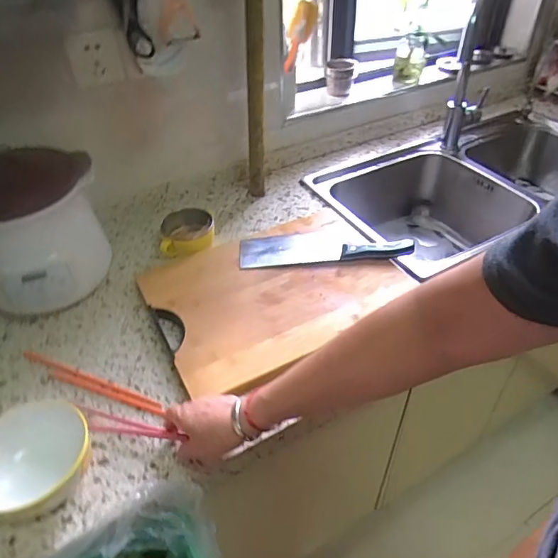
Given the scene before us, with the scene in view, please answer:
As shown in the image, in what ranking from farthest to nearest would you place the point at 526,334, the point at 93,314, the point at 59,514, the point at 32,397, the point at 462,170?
the point at 462,170, the point at 93,314, the point at 32,397, the point at 59,514, the point at 526,334

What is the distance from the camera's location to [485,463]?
1236 mm

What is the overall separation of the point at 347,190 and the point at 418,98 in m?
0.348

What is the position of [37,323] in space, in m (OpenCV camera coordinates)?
(-0.383, 0.071, 0.726)

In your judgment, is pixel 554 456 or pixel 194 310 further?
pixel 554 456

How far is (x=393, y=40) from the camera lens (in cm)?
124.6

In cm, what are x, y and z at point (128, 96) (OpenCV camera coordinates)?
(-27.4, -33.1, 83.1)

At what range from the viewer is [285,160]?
1075 millimetres

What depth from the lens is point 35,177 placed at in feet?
2.189

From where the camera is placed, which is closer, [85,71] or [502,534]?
[85,71]

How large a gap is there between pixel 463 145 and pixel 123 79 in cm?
83.2

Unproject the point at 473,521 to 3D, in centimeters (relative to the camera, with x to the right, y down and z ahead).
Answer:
(51.5, 64.0, 120.6)

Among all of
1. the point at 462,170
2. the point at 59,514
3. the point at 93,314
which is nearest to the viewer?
the point at 59,514

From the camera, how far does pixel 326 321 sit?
2.224ft

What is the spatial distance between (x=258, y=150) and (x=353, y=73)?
38.6 cm

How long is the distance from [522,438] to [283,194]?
941 millimetres

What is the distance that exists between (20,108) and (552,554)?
90.2cm

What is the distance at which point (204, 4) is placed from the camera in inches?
33.61

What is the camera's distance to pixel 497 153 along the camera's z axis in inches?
47.43

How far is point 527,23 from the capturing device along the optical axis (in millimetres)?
1370

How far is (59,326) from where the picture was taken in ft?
2.375

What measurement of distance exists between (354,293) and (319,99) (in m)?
0.582

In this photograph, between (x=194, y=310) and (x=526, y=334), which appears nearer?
(x=526, y=334)
